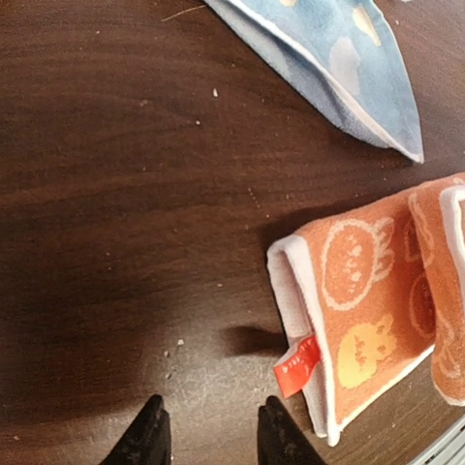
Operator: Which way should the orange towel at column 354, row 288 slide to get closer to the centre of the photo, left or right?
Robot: Left.
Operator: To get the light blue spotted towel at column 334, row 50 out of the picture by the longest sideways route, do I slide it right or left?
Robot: Left.
